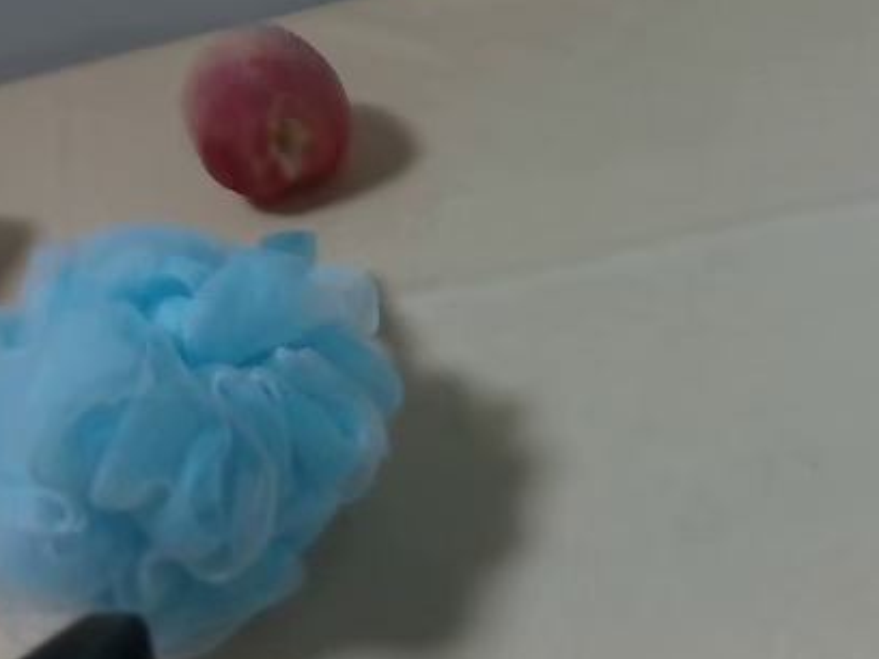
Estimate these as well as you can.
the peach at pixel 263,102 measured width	6.4 centimetres
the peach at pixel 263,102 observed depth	53.5 centimetres
